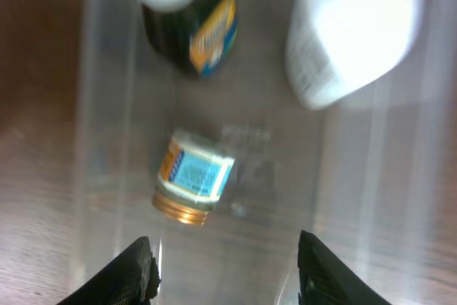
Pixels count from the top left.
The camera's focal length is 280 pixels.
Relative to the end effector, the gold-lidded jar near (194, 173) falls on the left.
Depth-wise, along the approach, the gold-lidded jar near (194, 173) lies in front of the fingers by 7.5 centimetres.
